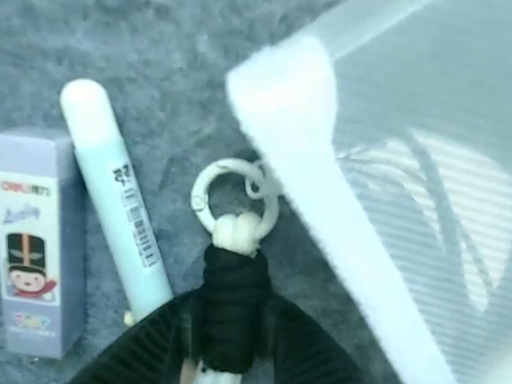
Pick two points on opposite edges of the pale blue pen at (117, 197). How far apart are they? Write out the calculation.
Real span ≈ 1.2 cm
Edge pixels: (93, 205), (140, 191)
Apparent span = √((140 - 93)² + (205 - 191)²) = 49 px
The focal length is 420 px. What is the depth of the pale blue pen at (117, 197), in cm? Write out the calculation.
Distance from the camera = focal length · real span / apparent span = 420 · 1.2 / 49 = 10.3 cm
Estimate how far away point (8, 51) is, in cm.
10.3
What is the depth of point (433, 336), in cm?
12.1
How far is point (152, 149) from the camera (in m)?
0.108
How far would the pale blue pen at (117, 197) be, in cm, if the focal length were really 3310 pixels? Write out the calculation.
Distance from the camera = focal length · real span / apparent span = 3310 · 1.2 / 49 = 81.1 cm
